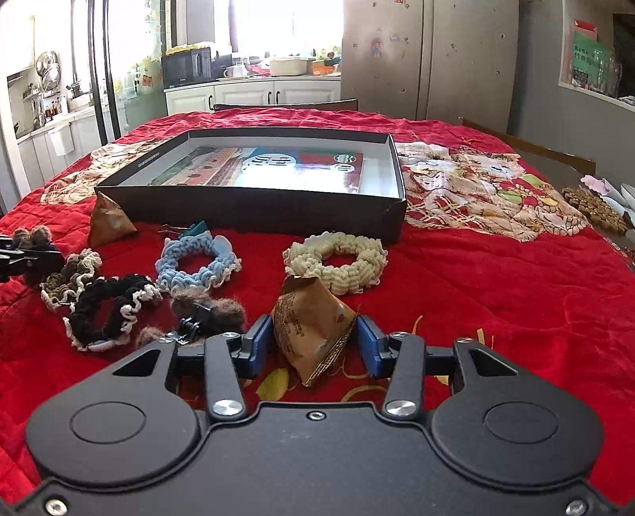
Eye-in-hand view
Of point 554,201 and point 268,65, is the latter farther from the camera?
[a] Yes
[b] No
[a]
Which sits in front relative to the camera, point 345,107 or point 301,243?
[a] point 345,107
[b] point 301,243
[b]
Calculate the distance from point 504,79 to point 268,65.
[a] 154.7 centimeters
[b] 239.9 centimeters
[a]
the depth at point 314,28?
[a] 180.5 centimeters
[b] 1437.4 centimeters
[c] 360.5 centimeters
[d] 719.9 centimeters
[a]
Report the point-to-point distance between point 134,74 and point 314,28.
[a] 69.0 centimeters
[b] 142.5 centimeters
[b]
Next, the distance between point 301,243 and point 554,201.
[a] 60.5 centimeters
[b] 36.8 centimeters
[b]
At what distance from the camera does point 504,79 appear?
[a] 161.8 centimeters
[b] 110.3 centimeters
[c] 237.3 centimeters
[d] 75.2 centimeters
[b]
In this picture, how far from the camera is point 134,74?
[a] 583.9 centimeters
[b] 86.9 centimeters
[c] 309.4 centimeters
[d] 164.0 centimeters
[d]
